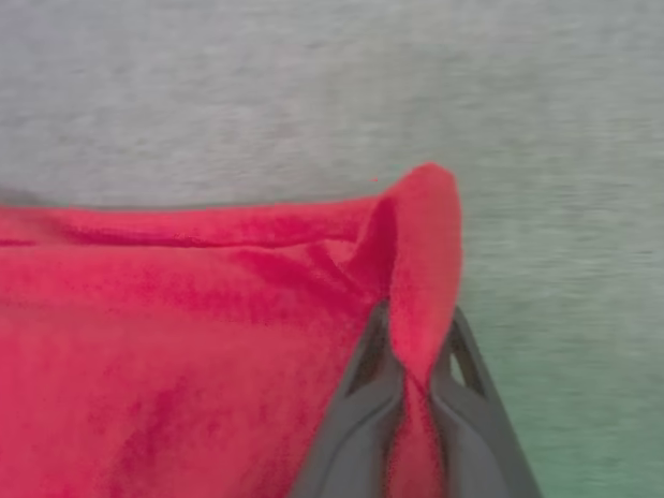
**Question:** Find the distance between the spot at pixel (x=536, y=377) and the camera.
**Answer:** 121 mm

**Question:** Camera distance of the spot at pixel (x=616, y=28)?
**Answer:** 141 mm

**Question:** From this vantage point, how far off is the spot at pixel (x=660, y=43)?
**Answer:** 138 mm

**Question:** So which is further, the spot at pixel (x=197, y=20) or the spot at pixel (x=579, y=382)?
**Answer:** the spot at pixel (x=197, y=20)

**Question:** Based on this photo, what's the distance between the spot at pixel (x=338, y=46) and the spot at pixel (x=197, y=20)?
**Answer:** 42 mm

